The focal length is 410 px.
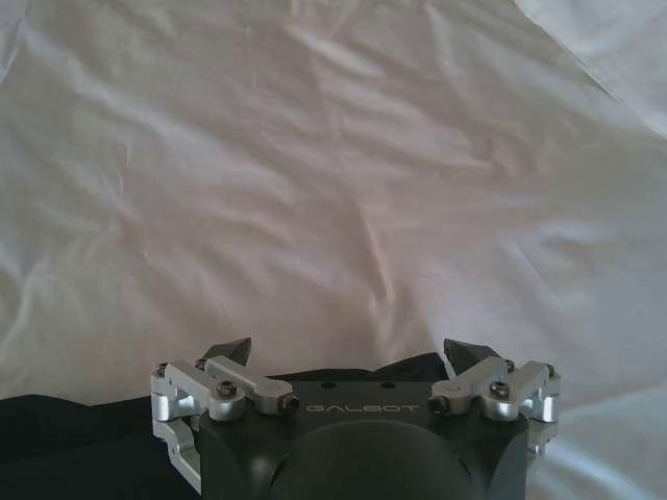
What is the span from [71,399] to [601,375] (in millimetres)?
348

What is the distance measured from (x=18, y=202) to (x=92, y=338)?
0.189 meters

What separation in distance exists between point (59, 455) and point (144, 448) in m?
0.051

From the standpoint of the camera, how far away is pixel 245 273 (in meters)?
0.324

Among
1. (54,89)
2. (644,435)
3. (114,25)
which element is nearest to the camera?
(644,435)

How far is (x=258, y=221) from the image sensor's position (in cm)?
35.5

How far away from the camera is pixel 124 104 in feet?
1.506

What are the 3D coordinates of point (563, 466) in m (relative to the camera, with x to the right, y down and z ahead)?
(0.129, 0.117, 0.223)

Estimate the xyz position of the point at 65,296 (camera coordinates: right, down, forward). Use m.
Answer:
(-0.215, 0.035, 0.330)

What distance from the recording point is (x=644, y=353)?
0.807 feet

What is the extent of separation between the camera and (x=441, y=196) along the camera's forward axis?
1.107ft

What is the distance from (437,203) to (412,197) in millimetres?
22

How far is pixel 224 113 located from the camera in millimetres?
437

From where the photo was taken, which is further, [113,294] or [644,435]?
[113,294]

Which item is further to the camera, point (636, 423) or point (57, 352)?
point (57, 352)

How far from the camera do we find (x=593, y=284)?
27.2 centimetres

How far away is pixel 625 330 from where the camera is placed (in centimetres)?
25.4

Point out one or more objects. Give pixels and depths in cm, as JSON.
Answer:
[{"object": "black cloth", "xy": [73, 432], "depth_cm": 25.0}]
